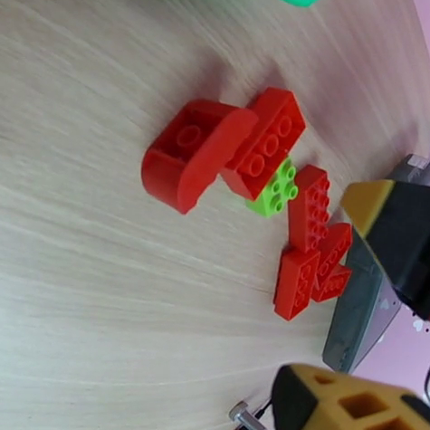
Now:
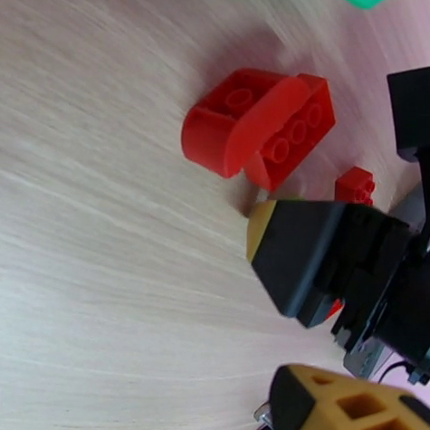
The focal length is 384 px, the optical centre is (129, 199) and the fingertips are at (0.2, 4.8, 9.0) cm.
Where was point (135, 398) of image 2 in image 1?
[96, 404]
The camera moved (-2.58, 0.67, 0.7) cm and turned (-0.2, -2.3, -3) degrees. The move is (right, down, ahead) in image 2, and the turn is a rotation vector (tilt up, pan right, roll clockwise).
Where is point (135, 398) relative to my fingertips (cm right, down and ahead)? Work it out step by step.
Match in image 1: (96, 404)
Lens distortion: too large to triangulate
Depth by eye ≈ 24.0 cm
Right of the camera ≈ 0.4 cm
Down from the camera ≈ 13.9 cm
From the fingertips = (right, down, depth) - fingertips = (0.4, 13.9, 24.0) - (0.2, 4.8, 9.0) = (0.2, 9.1, 15.0) cm
Between the fingers? no
